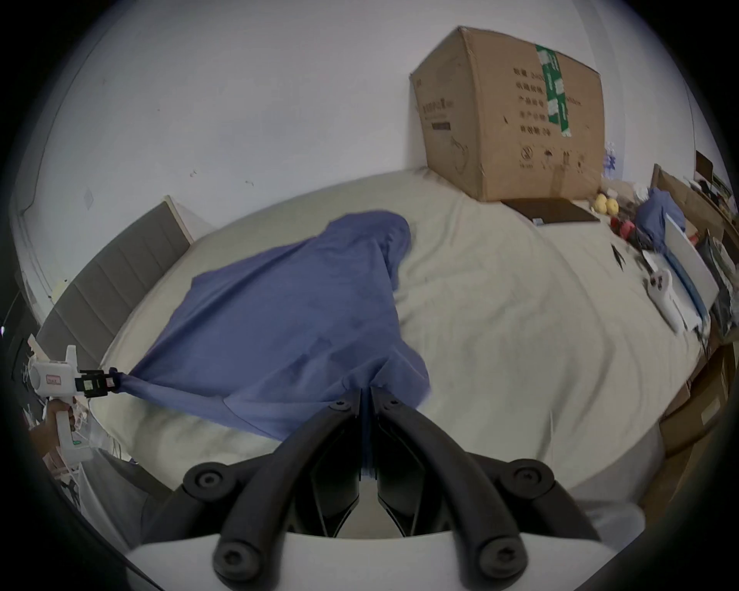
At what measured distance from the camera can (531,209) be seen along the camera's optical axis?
1.442 feet

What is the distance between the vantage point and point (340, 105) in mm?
756

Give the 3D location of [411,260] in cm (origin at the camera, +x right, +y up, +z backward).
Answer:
(7.3, 6.3, -37.8)

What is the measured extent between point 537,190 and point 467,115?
0.296 metres

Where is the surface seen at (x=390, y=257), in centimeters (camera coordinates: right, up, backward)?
(3.7, 6.7, -37.3)

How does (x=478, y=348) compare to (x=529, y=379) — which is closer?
(x=529, y=379)

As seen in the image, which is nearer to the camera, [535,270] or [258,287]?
[535,270]

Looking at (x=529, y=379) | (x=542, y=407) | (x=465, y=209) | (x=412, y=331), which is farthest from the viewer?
(x=465, y=209)

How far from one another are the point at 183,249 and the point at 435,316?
1.506 meters

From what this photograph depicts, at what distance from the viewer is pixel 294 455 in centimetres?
5.4

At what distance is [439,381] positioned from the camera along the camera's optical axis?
21.4cm

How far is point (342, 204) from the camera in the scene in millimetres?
697

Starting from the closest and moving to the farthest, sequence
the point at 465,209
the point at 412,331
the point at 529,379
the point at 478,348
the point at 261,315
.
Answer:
the point at 529,379 → the point at 478,348 → the point at 412,331 → the point at 261,315 → the point at 465,209

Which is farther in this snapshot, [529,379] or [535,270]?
[535,270]

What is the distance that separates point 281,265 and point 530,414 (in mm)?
468

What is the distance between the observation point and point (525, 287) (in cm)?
27.2

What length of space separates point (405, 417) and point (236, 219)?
4.586 feet

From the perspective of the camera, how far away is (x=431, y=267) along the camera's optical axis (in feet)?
1.155

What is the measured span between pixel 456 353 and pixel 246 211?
4.251 feet

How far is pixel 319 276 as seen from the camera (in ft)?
1.195

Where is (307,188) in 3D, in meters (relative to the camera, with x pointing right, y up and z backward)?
(-0.324, 0.564, -1.028)

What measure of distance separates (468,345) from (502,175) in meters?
0.506

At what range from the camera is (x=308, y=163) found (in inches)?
37.00
